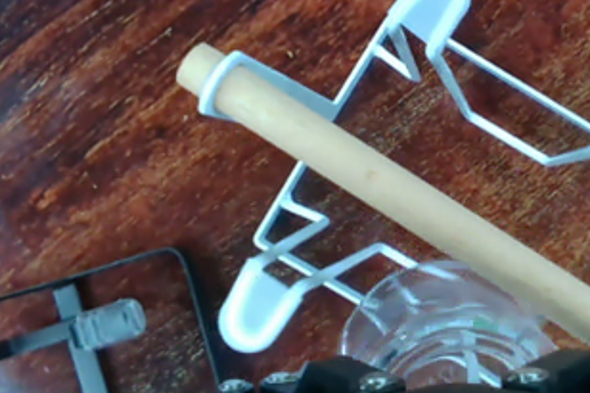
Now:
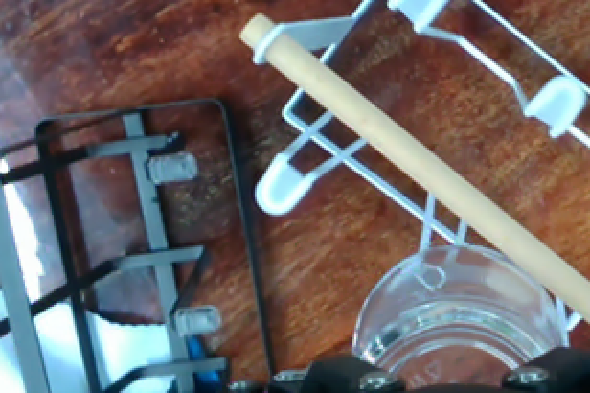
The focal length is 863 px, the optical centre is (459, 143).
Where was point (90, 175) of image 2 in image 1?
[19, 379]
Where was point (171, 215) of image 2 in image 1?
out of view
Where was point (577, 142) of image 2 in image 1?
out of view
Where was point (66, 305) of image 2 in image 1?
out of view
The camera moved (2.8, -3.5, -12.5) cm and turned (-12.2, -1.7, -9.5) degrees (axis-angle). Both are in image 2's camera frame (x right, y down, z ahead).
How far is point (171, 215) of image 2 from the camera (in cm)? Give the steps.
In image 1: out of view, so can't triangulate
Depth by eye ≈ 57.7 cm
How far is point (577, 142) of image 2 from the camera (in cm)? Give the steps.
In image 1: out of view, so can't triangulate
Depth by eye ≈ 55.2 cm
